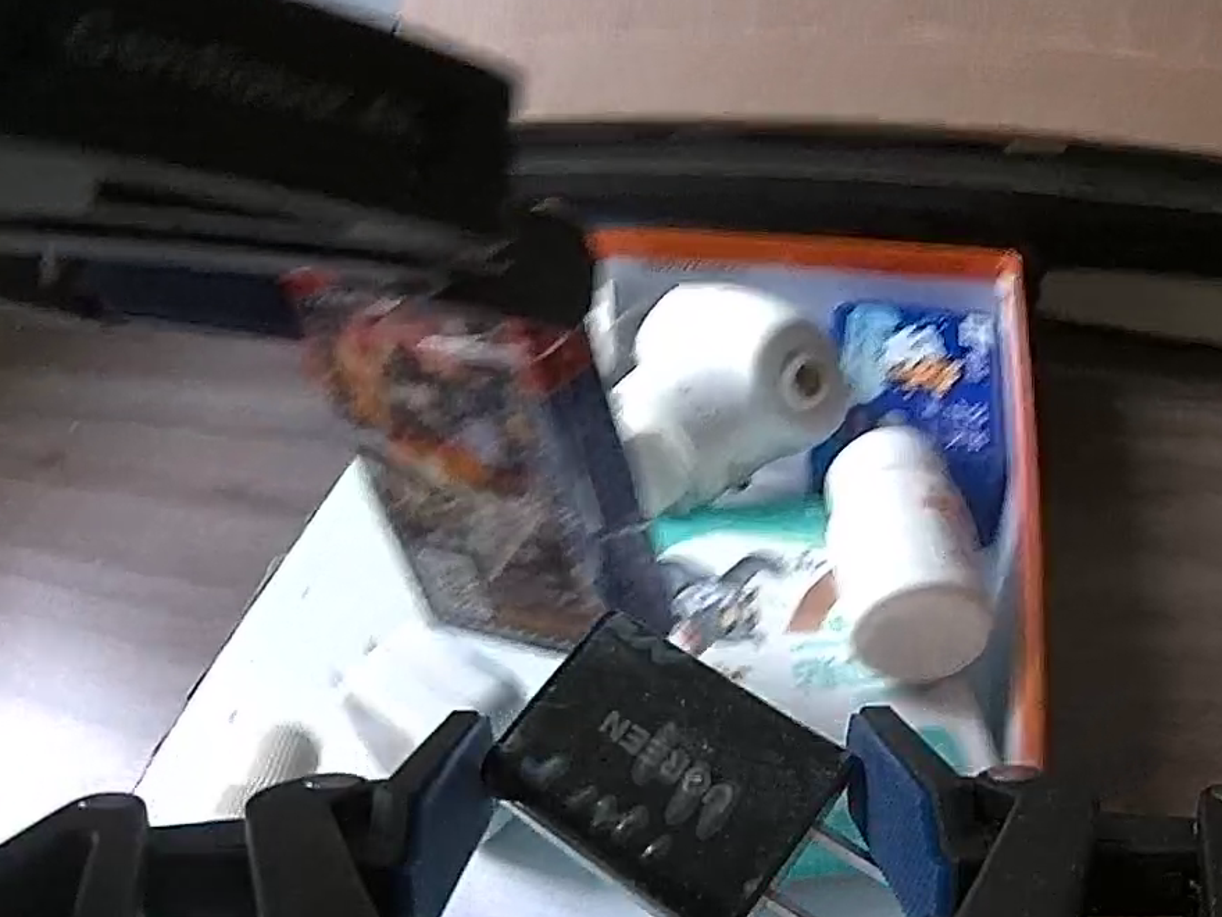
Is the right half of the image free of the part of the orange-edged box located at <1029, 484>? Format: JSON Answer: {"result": "no"}
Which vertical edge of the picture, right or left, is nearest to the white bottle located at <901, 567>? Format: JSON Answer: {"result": "right"}
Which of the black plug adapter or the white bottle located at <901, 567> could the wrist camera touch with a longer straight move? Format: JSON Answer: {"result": "the white bottle"}
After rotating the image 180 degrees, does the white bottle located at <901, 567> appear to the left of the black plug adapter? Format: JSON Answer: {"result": "yes"}
